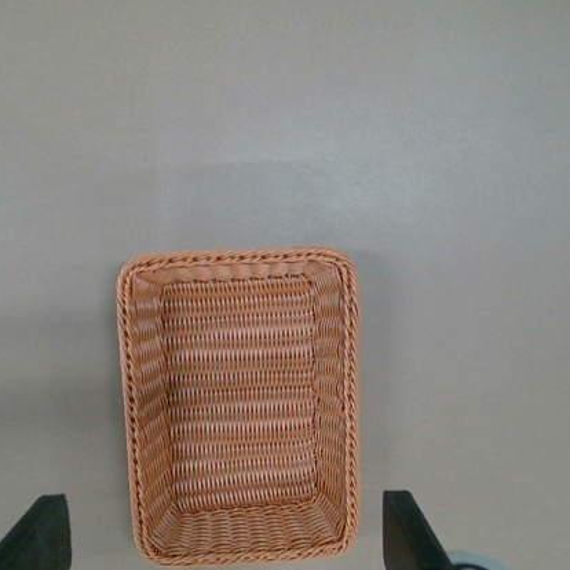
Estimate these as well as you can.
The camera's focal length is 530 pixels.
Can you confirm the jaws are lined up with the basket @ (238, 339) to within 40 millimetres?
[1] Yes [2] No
[1] Yes
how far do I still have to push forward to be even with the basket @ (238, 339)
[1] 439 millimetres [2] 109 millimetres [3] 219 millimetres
[1] 439 millimetres
